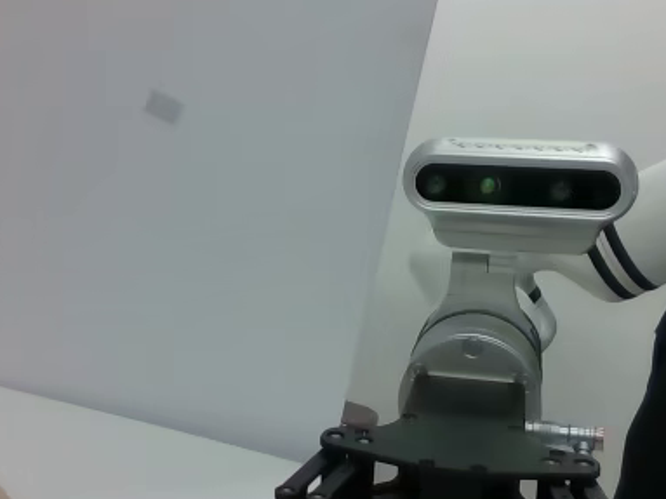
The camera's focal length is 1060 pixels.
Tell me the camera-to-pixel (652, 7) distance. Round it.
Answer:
170 cm
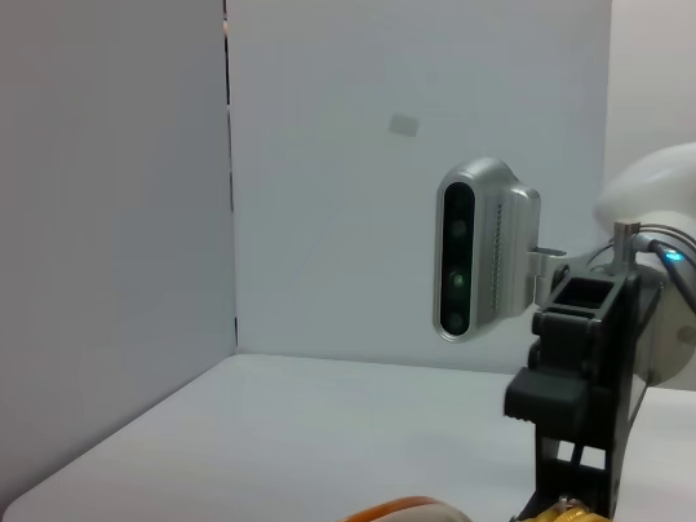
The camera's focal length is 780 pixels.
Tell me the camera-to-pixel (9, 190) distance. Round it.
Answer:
56 cm
